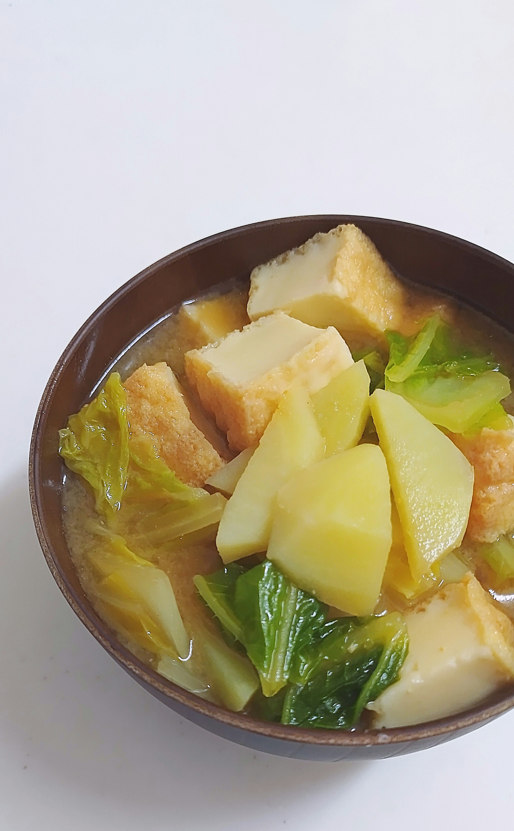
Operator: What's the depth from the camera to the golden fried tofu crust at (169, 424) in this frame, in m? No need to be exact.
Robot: 0.25 metres
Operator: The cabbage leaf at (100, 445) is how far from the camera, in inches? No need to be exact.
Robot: 10 inches
